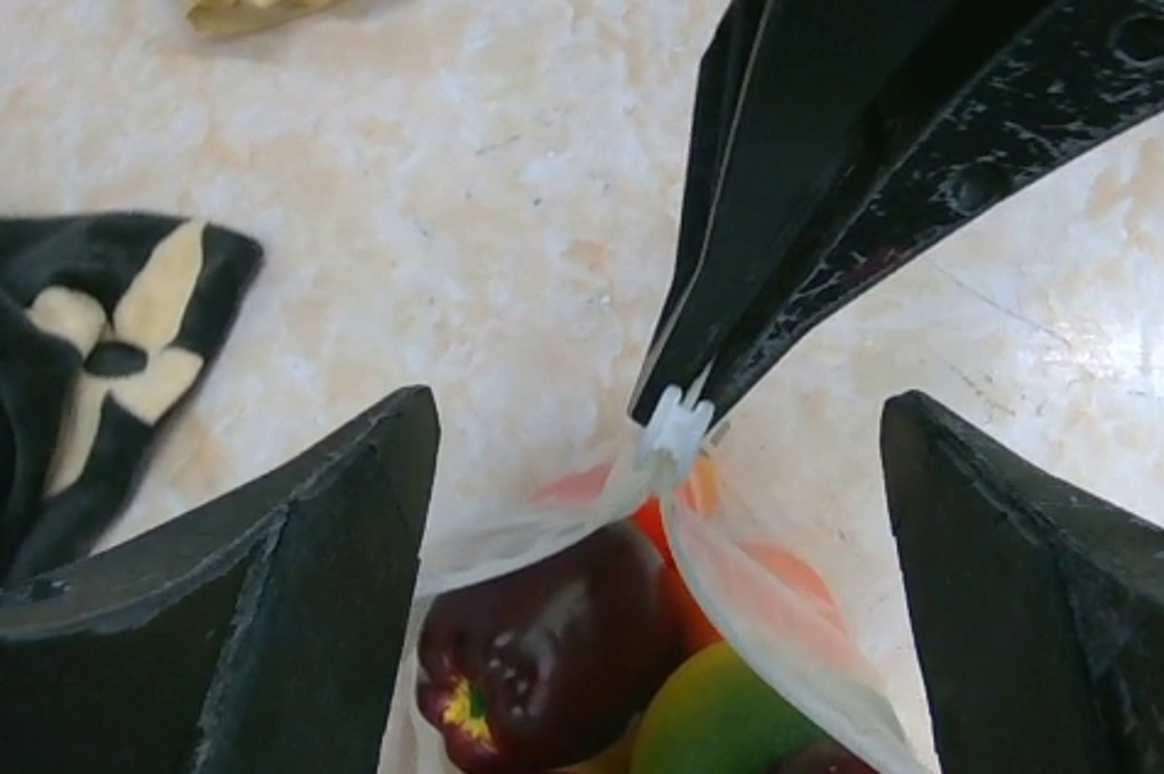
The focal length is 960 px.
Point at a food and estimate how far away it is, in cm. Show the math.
Pixel: (540, 660)
Opposite edges: (425, 715), (673, 610)
Apparent span = sqrt((673 - 425)^2 + (715 - 610)^2) = 269 px
Actual span ≈ 7.5 cm
Depth = focal length * actual span / apparent span = 960 * 7.5 / 269 = 26.8 cm
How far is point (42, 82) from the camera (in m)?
0.533
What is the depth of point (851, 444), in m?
0.406
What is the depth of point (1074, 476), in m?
0.389
